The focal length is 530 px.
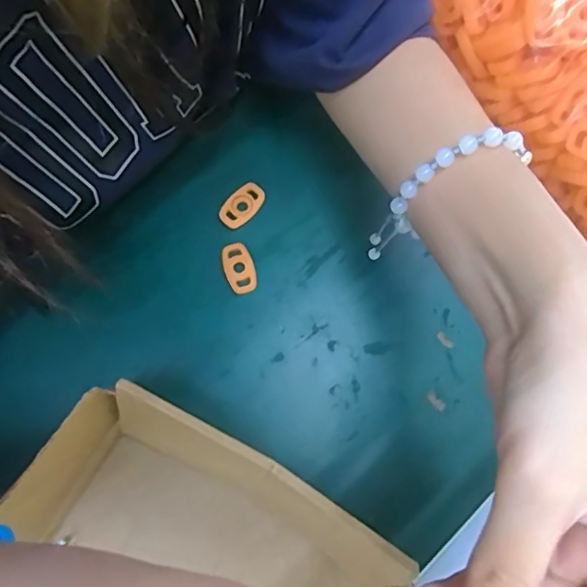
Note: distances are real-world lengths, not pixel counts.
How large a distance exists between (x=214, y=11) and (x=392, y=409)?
0.241 m

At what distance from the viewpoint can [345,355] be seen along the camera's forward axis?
335 millimetres

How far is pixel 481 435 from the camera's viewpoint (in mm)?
320

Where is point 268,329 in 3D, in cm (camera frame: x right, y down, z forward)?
(-1.5, 2.2, 33.1)

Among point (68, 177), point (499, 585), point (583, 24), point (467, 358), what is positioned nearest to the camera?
point (499, 585)

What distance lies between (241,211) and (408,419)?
168mm

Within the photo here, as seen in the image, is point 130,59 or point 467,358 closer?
point 130,59

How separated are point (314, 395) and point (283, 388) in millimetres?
19

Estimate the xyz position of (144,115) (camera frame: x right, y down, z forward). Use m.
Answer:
(-0.085, -0.101, 0.303)

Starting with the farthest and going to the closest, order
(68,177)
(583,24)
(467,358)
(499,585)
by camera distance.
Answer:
(467,358) → (68,177) → (583,24) → (499,585)

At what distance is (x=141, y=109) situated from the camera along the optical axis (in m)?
0.298

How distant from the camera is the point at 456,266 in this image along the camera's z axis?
0.226 meters

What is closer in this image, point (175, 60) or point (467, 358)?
point (175, 60)

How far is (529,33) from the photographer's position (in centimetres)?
27.2

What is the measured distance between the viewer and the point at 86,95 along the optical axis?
272 millimetres

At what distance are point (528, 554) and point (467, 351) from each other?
0.198 metres

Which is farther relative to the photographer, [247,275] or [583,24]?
[247,275]

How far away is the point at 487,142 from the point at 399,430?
17.8 cm

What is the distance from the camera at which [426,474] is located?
31.8 cm

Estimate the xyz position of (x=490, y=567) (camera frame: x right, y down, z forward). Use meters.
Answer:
(0.053, 0.074, 0.144)

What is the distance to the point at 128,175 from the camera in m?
0.331

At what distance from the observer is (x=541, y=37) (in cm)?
27.1
